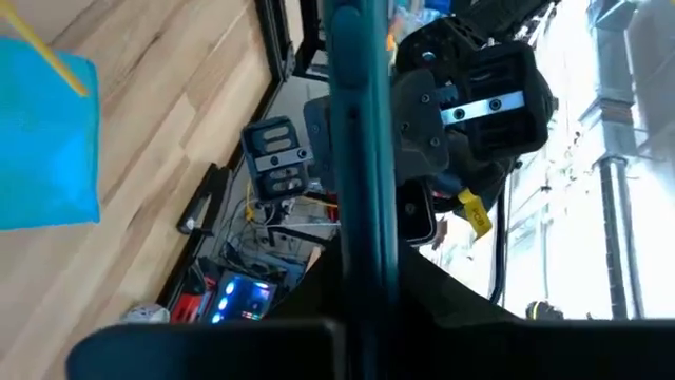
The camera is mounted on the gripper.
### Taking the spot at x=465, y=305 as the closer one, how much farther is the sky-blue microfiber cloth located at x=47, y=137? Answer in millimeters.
191

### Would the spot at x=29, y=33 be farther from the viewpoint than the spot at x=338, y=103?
yes

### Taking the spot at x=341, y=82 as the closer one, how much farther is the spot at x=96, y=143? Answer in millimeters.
225

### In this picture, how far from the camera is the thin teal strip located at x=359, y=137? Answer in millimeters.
64

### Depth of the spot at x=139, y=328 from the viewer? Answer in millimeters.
34

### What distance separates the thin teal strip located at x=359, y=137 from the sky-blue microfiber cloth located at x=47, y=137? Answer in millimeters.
291

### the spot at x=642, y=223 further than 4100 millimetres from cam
no

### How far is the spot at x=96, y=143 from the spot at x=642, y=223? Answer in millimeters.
3202

